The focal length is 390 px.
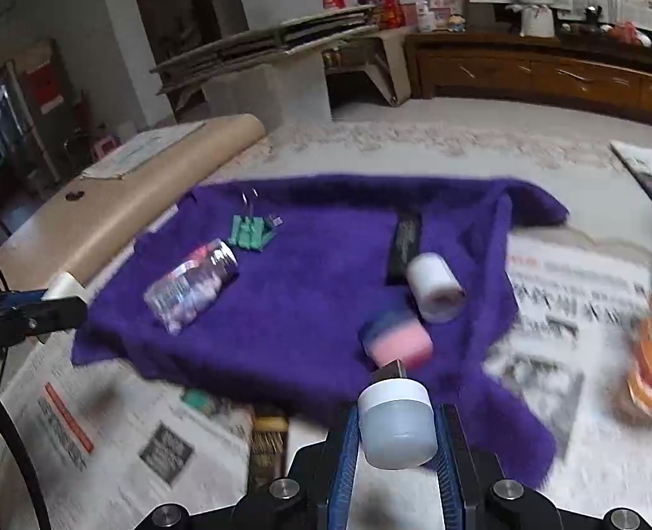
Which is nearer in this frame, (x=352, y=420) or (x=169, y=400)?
(x=352, y=420)

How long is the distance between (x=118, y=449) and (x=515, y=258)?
32.2 centimetres

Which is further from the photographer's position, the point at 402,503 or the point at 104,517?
the point at 104,517

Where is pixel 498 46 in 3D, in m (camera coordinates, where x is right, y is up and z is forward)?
(0.814, 1.163, 1.635)

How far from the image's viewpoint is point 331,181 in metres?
0.356

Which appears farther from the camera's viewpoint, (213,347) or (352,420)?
(213,347)

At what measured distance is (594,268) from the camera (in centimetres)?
23.3

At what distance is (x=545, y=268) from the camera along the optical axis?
0.247 meters

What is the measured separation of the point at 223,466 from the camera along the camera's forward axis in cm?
19.6

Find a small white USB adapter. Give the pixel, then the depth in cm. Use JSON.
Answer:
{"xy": [395, 423], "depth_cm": 10.0}

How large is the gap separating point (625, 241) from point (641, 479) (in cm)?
20.3

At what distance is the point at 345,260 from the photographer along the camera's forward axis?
30.3cm

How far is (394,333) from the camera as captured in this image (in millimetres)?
209

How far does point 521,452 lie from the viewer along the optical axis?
0.468ft

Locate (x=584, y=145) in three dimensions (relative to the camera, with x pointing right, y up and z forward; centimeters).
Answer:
(30.9, 16.2, 38.8)

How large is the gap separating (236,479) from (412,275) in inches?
6.31

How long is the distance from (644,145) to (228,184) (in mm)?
1690

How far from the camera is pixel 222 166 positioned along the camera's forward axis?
0.587 metres
